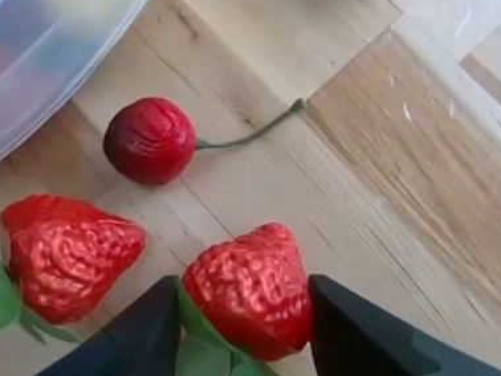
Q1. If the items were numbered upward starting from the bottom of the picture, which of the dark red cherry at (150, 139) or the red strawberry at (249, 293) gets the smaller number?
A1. the red strawberry

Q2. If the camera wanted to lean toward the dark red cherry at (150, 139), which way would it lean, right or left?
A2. left

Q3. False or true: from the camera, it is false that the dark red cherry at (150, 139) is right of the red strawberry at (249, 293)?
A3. true

